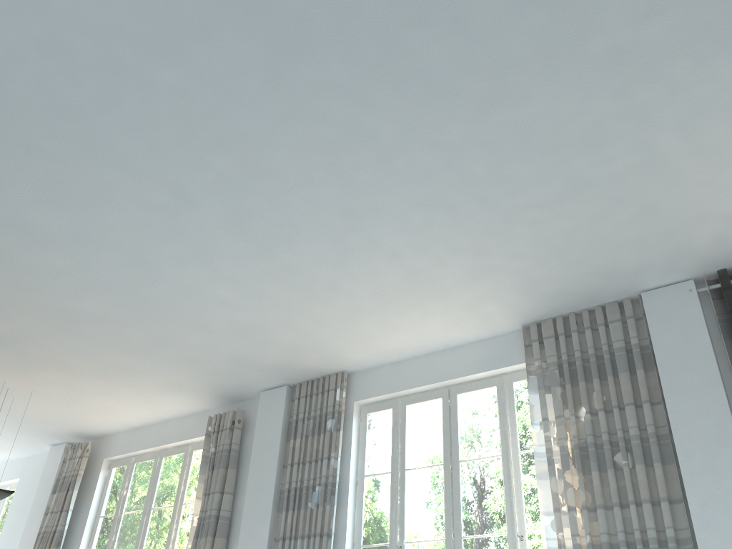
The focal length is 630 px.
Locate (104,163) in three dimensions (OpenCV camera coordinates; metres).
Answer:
(-1.63, -0.74, 3.95)

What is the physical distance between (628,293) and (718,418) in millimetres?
1145

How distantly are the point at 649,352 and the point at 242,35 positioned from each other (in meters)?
3.59

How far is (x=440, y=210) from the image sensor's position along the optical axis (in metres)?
4.18

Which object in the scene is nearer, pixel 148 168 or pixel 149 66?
pixel 149 66

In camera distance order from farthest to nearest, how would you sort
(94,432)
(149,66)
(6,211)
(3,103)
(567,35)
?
(94,432) → (6,211) → (3,103) → (149,66) → (567,35)

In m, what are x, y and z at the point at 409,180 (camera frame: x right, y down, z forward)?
(0.27, -0.64, 3.95)

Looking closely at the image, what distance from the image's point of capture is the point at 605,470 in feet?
14.7

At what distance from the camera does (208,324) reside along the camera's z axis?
5.64 m

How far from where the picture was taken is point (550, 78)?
326cm

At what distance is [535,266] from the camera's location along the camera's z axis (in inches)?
184

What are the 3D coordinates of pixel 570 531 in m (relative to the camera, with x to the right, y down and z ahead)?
(1.42, 1.74, 4.42)

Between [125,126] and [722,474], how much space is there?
13.8ft

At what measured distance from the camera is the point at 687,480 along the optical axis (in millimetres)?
4082

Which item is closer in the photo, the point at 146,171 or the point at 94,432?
the point at 146,171

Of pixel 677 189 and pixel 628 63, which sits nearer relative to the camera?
pixel 628 63

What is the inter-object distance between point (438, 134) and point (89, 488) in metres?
6.83

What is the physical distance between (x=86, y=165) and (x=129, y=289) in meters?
1.48

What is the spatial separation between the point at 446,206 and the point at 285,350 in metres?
2.54

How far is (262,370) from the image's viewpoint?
6.42 m

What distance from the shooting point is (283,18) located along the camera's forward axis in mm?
3039

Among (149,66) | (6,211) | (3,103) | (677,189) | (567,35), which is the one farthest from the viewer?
(6,211)

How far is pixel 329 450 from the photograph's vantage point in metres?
5.96
